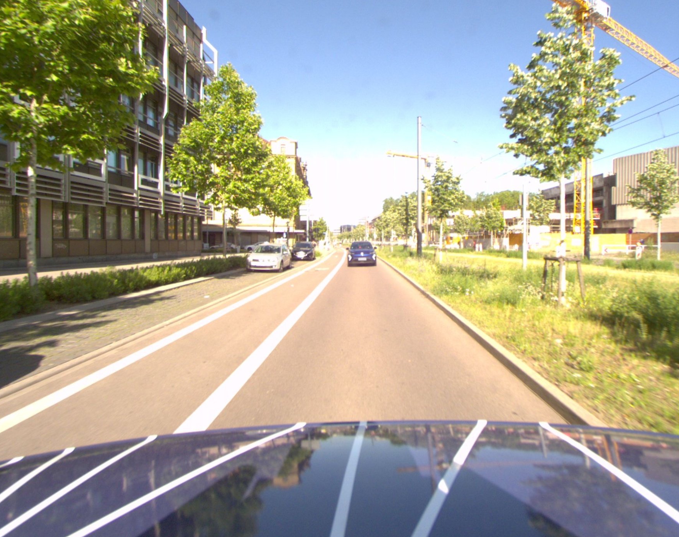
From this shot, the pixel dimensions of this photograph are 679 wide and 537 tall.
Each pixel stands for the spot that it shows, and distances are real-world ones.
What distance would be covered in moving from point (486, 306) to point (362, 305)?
3065mm

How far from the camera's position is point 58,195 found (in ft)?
57.2

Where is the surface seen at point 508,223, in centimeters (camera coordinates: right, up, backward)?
(3313, 874, -6554)

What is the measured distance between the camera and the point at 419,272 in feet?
47.6

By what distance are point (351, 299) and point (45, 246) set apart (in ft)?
55.2

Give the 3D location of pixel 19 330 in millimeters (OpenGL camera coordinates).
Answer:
(-5759, -1090, -6951)

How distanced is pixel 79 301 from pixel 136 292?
2221 mm

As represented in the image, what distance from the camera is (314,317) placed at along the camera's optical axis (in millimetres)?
7947

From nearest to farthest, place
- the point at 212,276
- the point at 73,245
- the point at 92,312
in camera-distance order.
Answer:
1. the point at 92,312
2. the point at 212,276
3. the point at 73,245

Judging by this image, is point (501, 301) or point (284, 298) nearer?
point (501, 301)

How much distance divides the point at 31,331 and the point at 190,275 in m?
7.21

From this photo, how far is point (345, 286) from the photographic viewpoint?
42.1 ft

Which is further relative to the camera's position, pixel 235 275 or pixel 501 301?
pixel 235 275

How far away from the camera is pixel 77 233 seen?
20.5m

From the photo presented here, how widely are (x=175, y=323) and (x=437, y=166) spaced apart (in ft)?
48.1

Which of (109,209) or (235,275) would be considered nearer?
(235,275)

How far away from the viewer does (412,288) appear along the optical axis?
11733mm

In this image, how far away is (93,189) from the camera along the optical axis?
20.2 m

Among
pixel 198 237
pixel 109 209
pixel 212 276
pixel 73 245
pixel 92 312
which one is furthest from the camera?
pixel 198 237

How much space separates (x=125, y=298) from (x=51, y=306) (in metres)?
1.68

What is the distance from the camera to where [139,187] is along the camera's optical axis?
22.9 meters

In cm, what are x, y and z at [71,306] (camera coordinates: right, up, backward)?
(-606, -83, -861)

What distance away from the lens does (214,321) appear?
7994 millimetres
